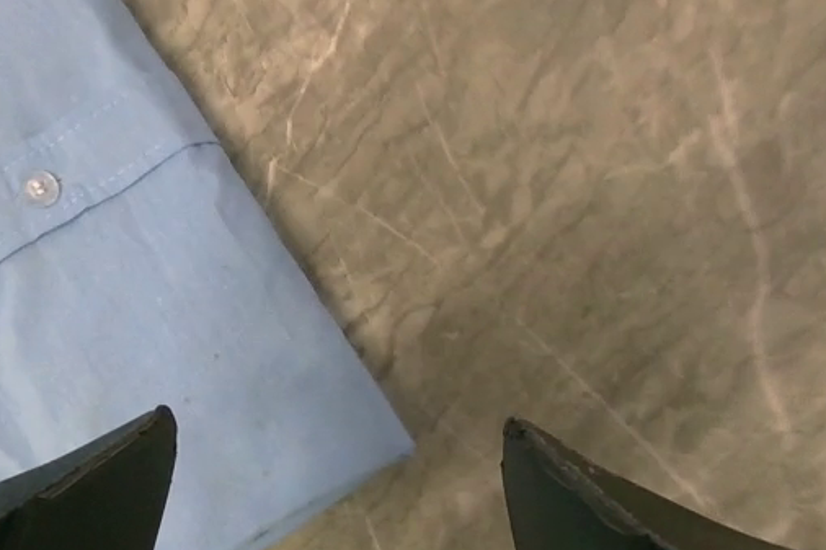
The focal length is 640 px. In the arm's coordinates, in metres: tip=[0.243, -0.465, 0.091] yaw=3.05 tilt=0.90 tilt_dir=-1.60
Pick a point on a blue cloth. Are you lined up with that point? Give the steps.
Blue cloth: at (17, 320)
Where the gripper would land if it went straight down: (360, 410)
Error right in the image ≈ -0.114 m
Error up in the image ≈ 0.028 m
Image right, in the arm's axes = (cos(yaw), sin(yaw)) = (cos(3.05), sin(3.05)) = (-0.996, 0.091)
Image up, in the arm's axes = (-sin(yaw), cos(yaw)) = (-0.091, -0.996)
Move = error right × image right + error up × image up = -0.114 × (-0.996, 0.091) + 0.028 × (-0.091, -0.996) = (0.111, -0.038) m
Target = tip + move = (0.243, -0.465) + (0.111, -0.038) = (0.354, -0.503) m
Length of the move = √(0.111² + (-0.038)²) = 0.117 m
Lined up (within 0.02 m)? 0.117 ≥ 0.02, so no
